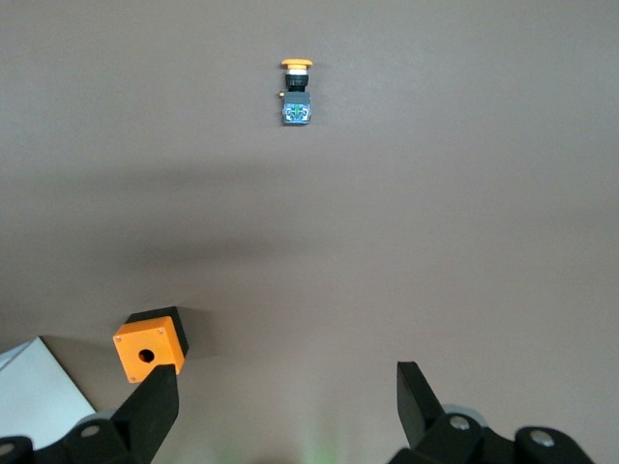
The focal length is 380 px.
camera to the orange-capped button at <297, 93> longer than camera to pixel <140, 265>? No
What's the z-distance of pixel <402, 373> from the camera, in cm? It's 14.5 cm away.
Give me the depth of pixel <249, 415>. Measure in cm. That's 62.6 cm.
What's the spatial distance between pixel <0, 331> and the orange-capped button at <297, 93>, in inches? Somewhere around 21.8 in.
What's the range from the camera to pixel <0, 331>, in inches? 21.7 in, roughly.
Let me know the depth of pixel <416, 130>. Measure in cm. Around 51.2 cm.
